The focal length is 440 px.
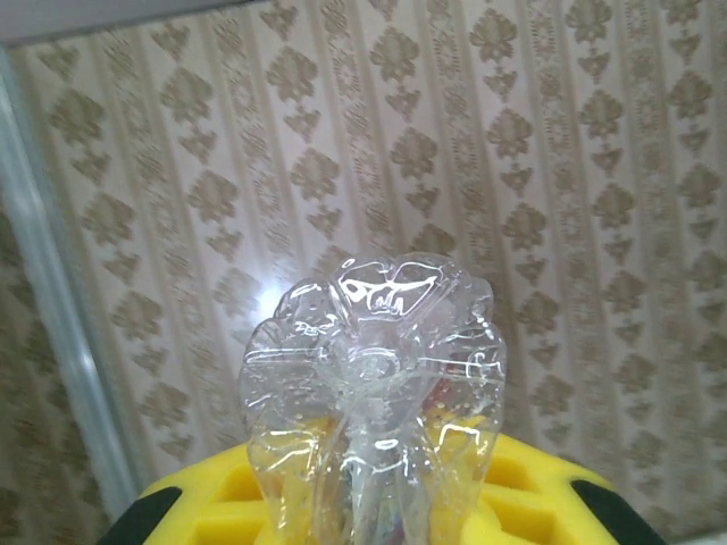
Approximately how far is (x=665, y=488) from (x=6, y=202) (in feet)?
3.46

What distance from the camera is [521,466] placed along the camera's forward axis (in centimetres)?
7.0

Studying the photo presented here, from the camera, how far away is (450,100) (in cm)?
61.3

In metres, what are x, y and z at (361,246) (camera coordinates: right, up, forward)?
(-0.008, 0.037, 0.629)

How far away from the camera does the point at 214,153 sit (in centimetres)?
59.1

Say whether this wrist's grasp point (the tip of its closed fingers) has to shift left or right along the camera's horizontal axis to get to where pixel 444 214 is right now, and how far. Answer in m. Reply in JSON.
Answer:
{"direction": "right", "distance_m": 0.109}

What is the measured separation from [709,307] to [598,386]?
218 millimetres

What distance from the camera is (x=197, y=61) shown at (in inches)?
22.54

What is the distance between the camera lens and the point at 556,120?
632mm

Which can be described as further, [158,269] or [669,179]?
[669,179]

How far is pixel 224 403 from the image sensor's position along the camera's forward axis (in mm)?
639

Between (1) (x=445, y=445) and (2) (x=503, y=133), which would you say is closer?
(1) (x=445, y=445)

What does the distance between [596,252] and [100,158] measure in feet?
2.34

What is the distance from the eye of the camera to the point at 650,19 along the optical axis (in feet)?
2.05

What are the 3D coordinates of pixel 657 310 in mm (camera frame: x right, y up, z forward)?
(454, -58, 687)

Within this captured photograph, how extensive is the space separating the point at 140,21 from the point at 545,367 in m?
0.74

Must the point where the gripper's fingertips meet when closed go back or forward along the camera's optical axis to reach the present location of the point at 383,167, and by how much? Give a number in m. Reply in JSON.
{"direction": "forward", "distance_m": 0.523}

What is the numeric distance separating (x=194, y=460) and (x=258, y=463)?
2.191 ft

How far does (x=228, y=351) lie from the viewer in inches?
24.80

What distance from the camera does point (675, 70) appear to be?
0.64 m

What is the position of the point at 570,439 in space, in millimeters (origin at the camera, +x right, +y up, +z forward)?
(325, -267, 702)

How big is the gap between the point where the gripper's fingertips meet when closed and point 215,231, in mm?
561

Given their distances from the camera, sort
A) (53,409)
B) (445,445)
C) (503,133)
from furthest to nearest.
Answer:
1. (503,133)
2. (53,409)
3. (445,445)

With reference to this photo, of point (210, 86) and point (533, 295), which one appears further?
point (533, 295)

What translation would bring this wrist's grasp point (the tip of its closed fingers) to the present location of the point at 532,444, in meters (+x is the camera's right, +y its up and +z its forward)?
(0.259, -0.237, 0.603)

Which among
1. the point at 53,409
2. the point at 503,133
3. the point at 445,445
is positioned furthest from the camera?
the point at 503,133

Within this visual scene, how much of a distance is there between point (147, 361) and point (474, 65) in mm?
617
